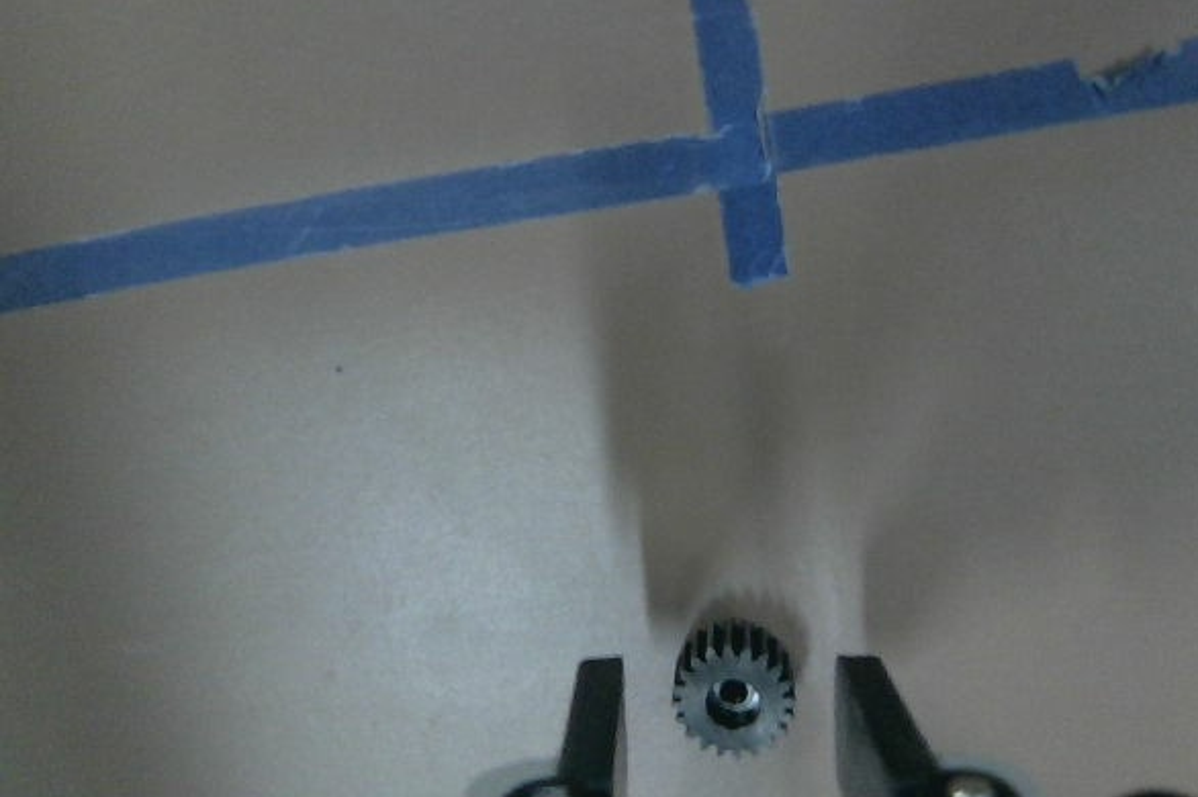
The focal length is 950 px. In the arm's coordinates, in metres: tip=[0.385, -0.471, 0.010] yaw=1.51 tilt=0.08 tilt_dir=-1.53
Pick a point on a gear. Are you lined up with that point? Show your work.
Gear: at (732, 687)
Where the gripper would land: (728, 692)
Error right in the image ≈ 0.001 m
Error up in the image ≈ 0.000 m
Image right, in the arm's axes = (cos(yaw), sin(yaw)) = (cos(1.51), sin(1.51)) = (0.061, 0.998)
Image up, in the arm's axes = (-sin(yaw), cos(yaw)) = (-0.998, 0.061)
Move = error right × image right + error up × image up = 0.001 × (0.061, 0.998) + 0.000 × (-0.998, 0.061) = (0.000, 0.001) m
New position = tip + move = (0.385, -0.471) + (0.000, 0.001) = (0.385, -0.470) m
Distance to move = √(0.000² + 0.001²) = 0.001 m
Lined up (within 0.02 m)? 0.001 < 0.02, so yes
